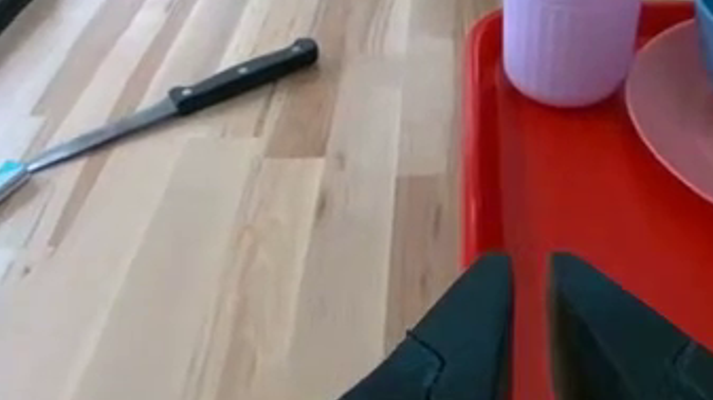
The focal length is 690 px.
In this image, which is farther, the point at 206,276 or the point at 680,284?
the point at 206,276

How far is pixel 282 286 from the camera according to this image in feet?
1.18

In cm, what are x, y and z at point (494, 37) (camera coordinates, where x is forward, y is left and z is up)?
(48.0, -9.9, 11.7)

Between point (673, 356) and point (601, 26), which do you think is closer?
point (673, 356)

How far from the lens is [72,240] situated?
1.329 feet

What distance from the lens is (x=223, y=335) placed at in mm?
343

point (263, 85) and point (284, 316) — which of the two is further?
point (263, 85)

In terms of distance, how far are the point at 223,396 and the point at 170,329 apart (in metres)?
0.05

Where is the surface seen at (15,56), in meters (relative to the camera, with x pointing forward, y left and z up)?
(0.560, 0.253, 0.110)

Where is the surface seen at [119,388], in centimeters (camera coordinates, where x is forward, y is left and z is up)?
(33.0, 10.3, -8.4)

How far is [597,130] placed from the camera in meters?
0.41

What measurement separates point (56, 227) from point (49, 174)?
5.1cm

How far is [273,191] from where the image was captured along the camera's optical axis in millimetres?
414

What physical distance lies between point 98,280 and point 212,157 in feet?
0.34

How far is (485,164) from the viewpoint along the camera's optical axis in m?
0.39

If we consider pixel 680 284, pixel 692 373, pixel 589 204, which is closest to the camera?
pixel 692 373

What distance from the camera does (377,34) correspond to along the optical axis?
0.53 m

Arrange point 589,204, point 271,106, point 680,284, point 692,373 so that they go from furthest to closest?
point 271,106
point 589,204
point 680,284
point 692,373

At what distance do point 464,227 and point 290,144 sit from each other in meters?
0.14

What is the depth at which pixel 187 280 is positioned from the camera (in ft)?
1.22

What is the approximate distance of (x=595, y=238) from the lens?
34.9 cm

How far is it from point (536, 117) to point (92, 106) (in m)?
0.30

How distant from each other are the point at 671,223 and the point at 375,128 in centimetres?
19.4
